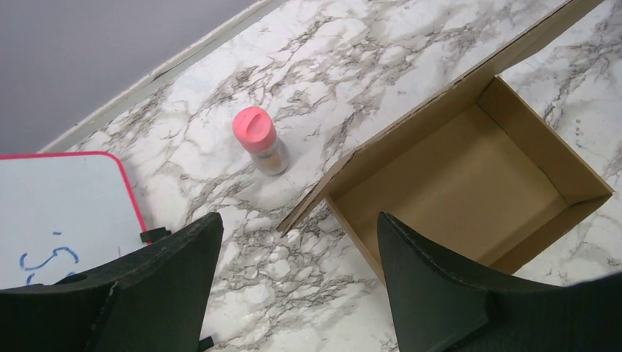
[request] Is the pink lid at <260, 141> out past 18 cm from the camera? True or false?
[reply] true
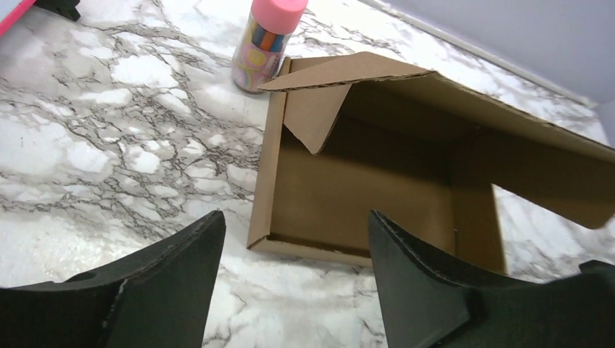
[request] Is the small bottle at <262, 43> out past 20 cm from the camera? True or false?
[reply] true
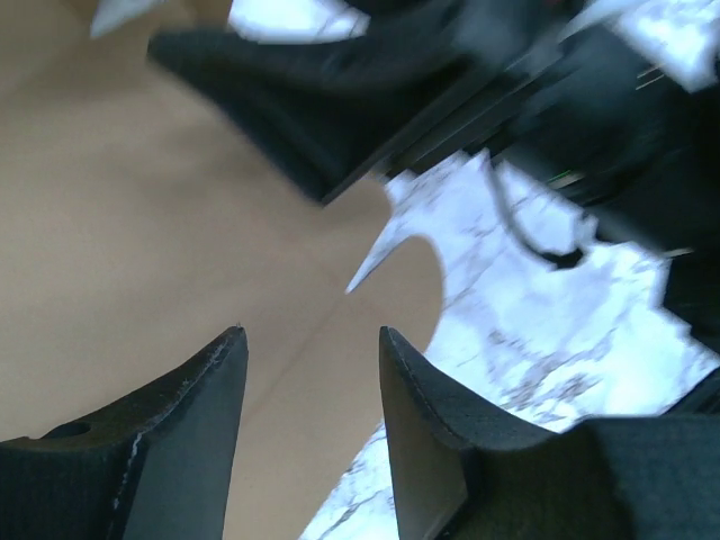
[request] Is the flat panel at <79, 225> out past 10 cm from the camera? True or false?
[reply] true
